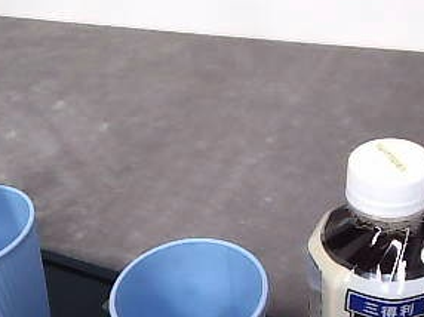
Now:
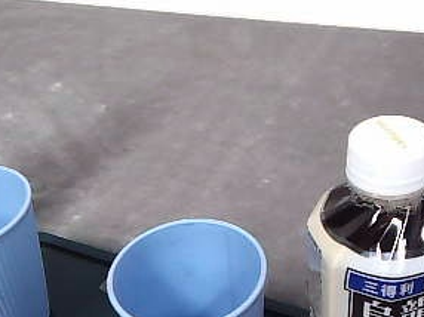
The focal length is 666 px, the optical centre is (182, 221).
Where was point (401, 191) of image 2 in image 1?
[400, 214]
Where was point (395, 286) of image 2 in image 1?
[395, 307]
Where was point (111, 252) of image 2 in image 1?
[114, 270]
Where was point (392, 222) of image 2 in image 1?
[391, 244]
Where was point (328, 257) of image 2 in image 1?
[328, 277]
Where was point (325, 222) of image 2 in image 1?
[325, 244]
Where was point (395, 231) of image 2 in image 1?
[394, 253]
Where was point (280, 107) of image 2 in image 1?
[282, 126]
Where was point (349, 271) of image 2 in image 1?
[349, 293]
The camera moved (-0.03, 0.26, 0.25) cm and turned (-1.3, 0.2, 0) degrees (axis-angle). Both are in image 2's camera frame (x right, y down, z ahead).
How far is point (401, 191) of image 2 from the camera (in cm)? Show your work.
In image 1: (400, 214)
Lens distortion: small
With the camera's turn undone = (400, 214) rotated by (1.3, -0.2, 0) degrees = (398, 199)
Disparity in y = 199 − 191 = 8 px, too small to triangulate
Depth by eye ≈ 24.4 cm
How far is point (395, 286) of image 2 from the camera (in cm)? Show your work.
In image 1: (395, 307)
Lens distortion: small
With the camera's turn undone = (395, 307) rotated by (1.3, -0.2, 0) degrees = (392, 292)
Disparity in y = 292 − 286 = 6 px, too small to triangulate
Depth by eye ≈ 25.3 cm
